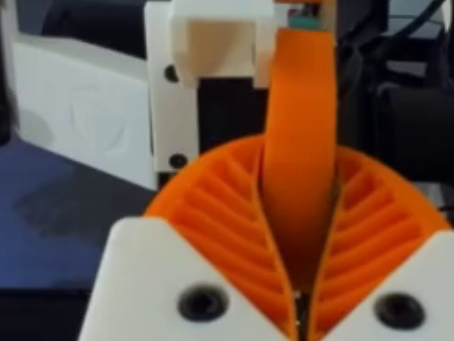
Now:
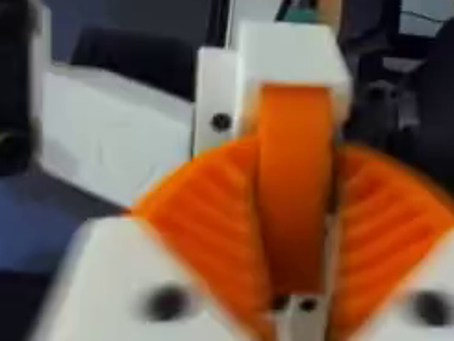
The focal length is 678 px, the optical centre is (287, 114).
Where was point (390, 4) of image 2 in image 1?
out of view
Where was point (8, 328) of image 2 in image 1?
out of view
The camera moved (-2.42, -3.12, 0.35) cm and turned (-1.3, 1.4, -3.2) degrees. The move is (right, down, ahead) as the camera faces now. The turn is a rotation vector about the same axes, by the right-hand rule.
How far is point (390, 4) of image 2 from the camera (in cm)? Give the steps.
Same point in image 1: out of view, so can't triangulate
Estimated depth ~ 87.9 cm
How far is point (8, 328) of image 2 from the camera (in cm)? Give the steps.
Same point in image 1: out of view, so can't triangulate
Estimated depth ~ 172.0 cm
